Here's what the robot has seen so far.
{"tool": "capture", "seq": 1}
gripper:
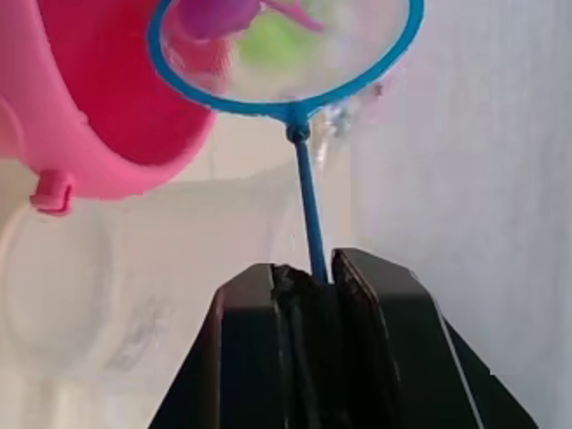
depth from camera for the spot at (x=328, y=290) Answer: 0.082 m
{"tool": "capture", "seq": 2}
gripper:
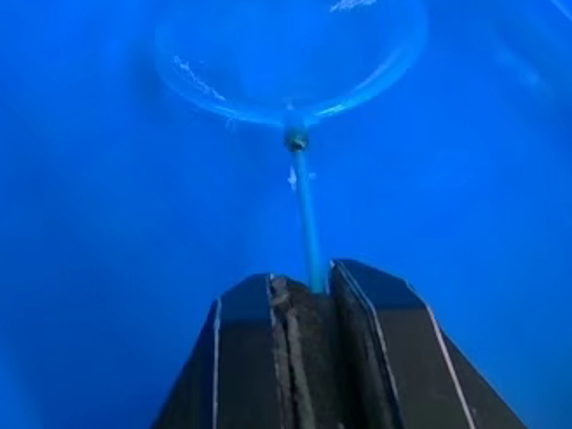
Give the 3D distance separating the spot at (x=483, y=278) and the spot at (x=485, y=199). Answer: 0.020 m
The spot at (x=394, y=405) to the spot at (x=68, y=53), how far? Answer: 0.147 m
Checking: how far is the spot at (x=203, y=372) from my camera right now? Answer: 0.065 m
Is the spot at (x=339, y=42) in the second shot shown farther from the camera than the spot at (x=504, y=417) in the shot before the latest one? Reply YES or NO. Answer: YES
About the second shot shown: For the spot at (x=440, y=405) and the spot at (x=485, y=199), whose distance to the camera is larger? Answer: The spot at (x=485, y=199)
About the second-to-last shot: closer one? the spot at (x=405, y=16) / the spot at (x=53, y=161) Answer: The spot at (x=53, y=161)
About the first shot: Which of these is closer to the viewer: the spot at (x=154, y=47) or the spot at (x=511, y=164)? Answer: The spot at (x=154, y=47)
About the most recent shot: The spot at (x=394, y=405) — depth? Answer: 0.061 m
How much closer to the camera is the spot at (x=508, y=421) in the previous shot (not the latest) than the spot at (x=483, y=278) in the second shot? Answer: 0.099 m
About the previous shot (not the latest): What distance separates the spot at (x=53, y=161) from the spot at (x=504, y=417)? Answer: 0.122 m
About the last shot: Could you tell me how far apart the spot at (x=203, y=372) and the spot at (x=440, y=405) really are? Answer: 0.022 m
